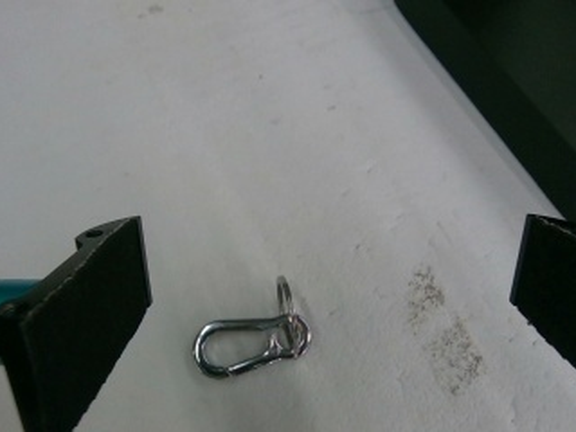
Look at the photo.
what is distance between the spot at pixel column 123, row 179 and the small silver clip @ column 252, row 342
Report lengths in mm. Return JSON. Answer: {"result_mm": 101}
Does the spot at pixel column 153, row 36 appear closer to the camera than the small silver clip @ column 252, row 342 in this picture? Return JSON. Answer: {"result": false}
camera to the spot at pixel column 191, row 33 distance pls
Report lengths in mm. Return JSON. Answer: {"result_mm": 232}
How far off is the spot at pixel column 290, row 18 from whoever took this picture, in mm? Return JSON. Answer: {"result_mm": 241}
What depth would a depth sensor at the camera report for the spot at pixel column 402, row 164, in mm? Return JSON. Answer: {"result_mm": 204}
In three-dimensional space, how far apart are the spot at pixel column 290, row 18 and the spot at pixel column 402, row 164, in mm? Return JSON. Answer: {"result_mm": 117}
